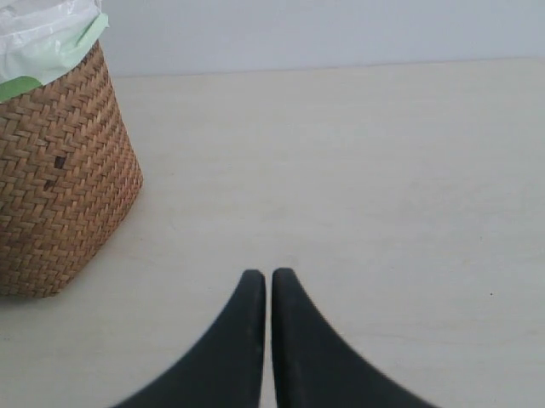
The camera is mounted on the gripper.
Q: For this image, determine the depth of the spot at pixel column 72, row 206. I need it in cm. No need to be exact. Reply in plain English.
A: Measured from the camera, the spot at pixel column 72, row 206 is 31 centimetres away.
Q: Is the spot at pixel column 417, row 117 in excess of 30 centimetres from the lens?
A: Yes
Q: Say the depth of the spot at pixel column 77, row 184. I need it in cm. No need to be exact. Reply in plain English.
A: From the viewpoint of this photo, the spot at pixel column 77, row 184 is 31 centimetres away.
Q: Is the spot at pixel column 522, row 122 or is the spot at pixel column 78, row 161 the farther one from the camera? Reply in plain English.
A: As for the spot at pixel column 522, row 122 and the spot at pixel column 78, row 161, the farther away is the spot at pixel column 522, row 122.
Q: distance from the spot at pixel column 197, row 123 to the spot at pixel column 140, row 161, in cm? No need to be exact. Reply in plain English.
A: The segment joining the spot at pixel column 197, row 123 and the spot at pixel column 140, row 161 has a length of 10 centimetres.
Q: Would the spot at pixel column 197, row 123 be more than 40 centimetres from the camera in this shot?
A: Yes
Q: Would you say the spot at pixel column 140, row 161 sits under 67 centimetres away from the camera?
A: Yes
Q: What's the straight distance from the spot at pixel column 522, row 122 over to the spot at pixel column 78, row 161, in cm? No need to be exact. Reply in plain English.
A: Going straight from the spot at pixel column 522, row 122 to the spot at pixel column 78, row 161 covers 48 centimetres.
